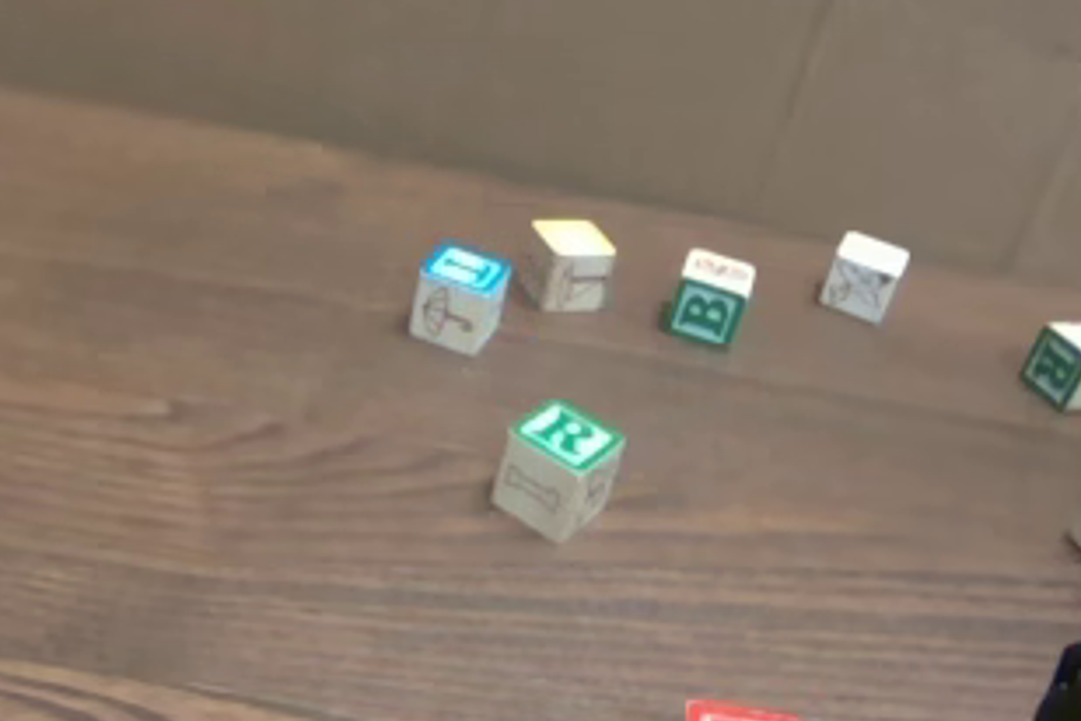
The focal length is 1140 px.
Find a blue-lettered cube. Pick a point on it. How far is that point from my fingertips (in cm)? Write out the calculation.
Where the fingertips would meet: at (425, 708), depth ≈ 9.5 cm
Blue-lettered cube: at (460, 278), depth ≈ 45.0 cm
Ahead = object depth − fingertip depth = 45.0 − 9.5 = 35.5 cm
Right of the fingertips ≈ 1.0 cm
Down from the fingertips ≈ -4.5 cm
Total distance = √(ahead² + right² + down²) = √(35.5² + 1.0² + (-4.5)²) = 35.8 cm
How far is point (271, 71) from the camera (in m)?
0.618
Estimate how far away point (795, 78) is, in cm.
58.6
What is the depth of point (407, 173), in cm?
60.2
